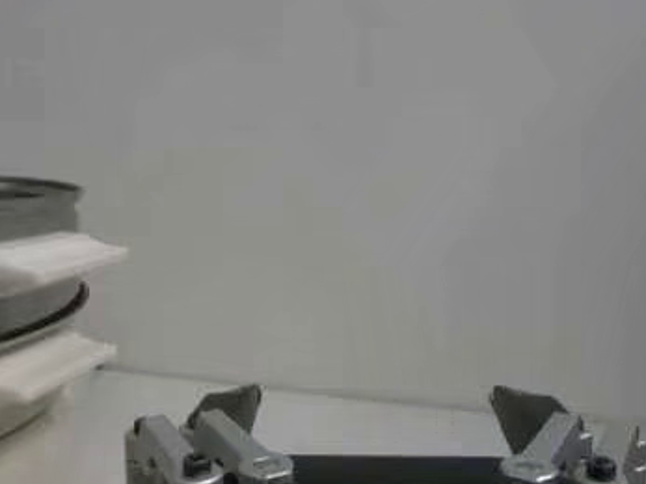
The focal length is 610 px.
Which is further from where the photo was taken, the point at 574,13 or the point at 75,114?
the point at 75,114

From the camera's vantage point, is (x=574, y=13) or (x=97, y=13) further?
(x=97, y=13)

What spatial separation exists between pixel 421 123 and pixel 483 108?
0.056 m

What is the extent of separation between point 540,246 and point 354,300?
0.183 m

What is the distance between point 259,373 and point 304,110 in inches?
10.67

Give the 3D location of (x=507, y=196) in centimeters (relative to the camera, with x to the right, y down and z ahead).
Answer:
(16.7, -4.1, 54.4)

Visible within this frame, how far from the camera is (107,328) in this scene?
0.680m

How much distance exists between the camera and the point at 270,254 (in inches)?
24.26

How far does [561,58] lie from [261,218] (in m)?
0.313

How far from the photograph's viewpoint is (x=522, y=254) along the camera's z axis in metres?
0.549

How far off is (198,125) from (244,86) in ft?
0.209

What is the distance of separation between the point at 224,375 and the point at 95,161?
268 millimetres

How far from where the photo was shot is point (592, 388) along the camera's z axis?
552 mm

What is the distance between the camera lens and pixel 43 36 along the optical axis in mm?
661

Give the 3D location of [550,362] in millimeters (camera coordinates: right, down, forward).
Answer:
(213, 112, 557)

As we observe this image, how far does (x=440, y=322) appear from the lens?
57.8 cm

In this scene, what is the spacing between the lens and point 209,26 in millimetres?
614

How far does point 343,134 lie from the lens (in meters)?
0.590

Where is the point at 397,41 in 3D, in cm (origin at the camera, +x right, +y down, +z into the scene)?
(6.8, -18.1, 55.4)

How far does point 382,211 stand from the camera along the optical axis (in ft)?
1.899

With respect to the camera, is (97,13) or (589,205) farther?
(97,13)
